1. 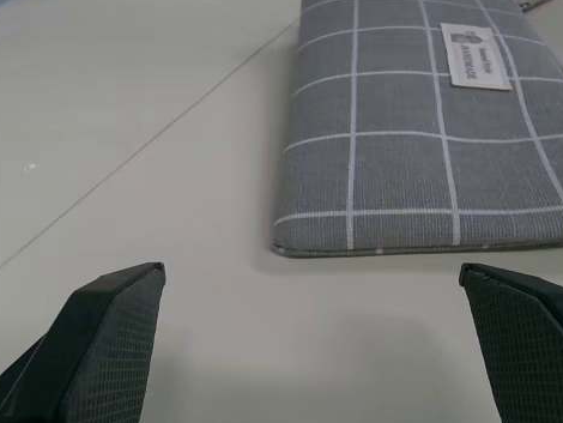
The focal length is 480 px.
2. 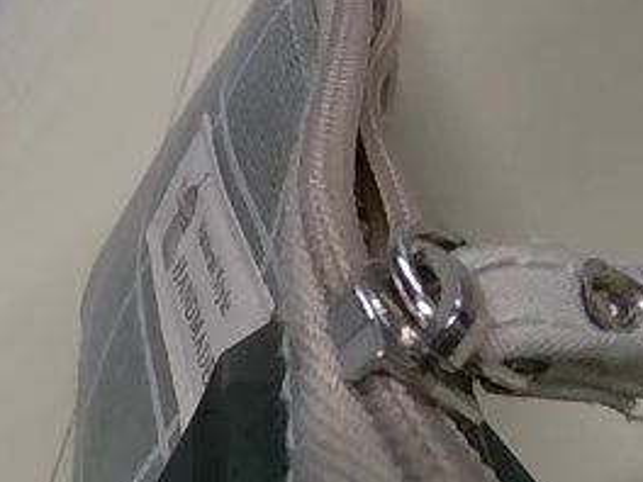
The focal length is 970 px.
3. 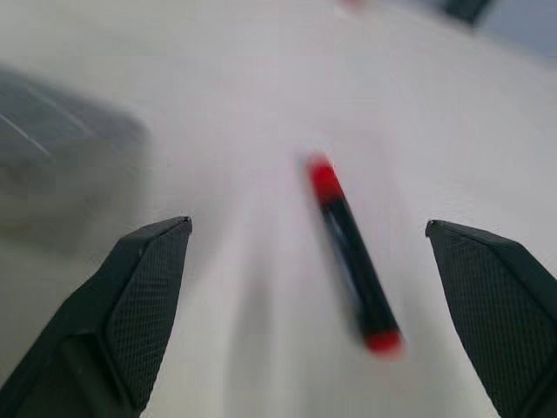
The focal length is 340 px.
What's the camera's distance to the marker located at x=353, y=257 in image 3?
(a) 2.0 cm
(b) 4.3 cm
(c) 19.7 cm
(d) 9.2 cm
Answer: c
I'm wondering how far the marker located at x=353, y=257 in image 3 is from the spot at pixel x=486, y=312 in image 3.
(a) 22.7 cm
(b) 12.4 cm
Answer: b
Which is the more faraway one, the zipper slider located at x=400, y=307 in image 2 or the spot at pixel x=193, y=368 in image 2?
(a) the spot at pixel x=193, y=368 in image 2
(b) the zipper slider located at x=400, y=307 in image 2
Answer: a
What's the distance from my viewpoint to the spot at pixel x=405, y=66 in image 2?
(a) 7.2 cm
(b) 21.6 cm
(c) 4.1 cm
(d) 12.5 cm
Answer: b
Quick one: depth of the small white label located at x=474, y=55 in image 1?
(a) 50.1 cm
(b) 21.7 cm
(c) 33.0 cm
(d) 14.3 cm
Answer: b
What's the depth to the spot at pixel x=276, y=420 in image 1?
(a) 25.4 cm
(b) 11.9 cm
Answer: b
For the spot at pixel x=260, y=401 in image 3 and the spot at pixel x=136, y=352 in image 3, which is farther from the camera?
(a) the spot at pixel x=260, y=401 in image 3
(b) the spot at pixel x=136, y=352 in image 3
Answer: a
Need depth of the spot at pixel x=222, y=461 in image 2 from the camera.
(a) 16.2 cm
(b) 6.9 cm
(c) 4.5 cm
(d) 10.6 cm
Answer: b
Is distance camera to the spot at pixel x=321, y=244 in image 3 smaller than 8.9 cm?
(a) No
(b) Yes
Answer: a
